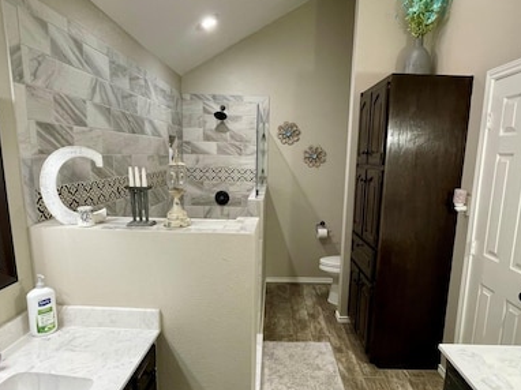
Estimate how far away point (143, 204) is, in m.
1.73
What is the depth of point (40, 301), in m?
1.59
